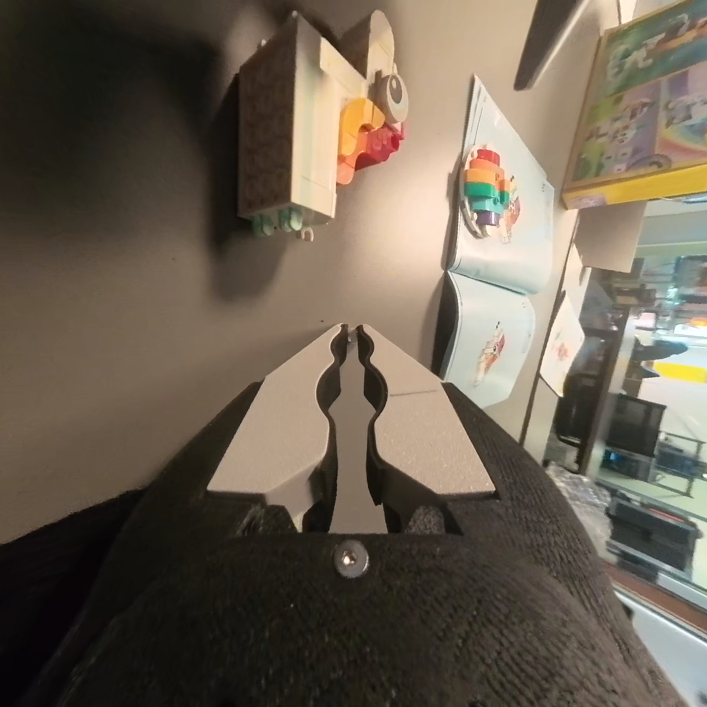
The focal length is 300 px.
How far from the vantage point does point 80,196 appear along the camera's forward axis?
82 millimetres

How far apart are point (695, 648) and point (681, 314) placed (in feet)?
15.678

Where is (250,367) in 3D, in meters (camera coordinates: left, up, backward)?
(0.043, -0.006, -0.125)

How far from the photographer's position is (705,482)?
4.231m

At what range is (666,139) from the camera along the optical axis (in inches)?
11.59

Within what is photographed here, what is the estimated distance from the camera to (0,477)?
0.081 metres

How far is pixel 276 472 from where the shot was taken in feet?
0.225

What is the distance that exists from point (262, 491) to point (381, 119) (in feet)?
0.456

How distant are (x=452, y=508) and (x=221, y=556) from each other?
0.146 ft

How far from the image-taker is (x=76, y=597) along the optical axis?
93 mm

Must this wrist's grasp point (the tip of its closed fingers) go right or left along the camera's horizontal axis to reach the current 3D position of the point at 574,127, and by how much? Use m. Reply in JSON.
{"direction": "right", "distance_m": 0.258}

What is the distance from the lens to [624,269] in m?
0.480

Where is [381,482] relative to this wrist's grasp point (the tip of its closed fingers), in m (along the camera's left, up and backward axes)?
(-0.007, -0.045, 0.081)

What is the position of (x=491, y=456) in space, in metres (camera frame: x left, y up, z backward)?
(-0.033, -0.025, -0.072)

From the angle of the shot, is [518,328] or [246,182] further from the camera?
[518,328]

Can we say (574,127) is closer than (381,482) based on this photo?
No

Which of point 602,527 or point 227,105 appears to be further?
point 602,527

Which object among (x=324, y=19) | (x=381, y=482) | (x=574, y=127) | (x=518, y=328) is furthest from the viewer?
(x=574, y=127)

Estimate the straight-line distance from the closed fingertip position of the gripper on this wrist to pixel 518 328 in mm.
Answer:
214

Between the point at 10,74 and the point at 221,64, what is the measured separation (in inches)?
2.21

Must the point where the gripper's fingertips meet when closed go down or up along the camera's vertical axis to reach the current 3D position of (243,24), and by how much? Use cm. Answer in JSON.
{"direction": "up", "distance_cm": 9.9}

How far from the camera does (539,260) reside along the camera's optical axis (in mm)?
295

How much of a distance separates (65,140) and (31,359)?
0.059 meters

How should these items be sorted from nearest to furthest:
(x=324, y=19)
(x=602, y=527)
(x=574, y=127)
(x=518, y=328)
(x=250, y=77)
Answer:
(x=250, y=77), (x=324, y=19), (x=518, y=328), (x=574, y=127), (x=602, y=527)

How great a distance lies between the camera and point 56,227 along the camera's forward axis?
8.0 cm

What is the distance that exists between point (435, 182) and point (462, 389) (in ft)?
0.517

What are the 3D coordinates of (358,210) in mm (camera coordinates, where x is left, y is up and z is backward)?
(-3, 72, -150)
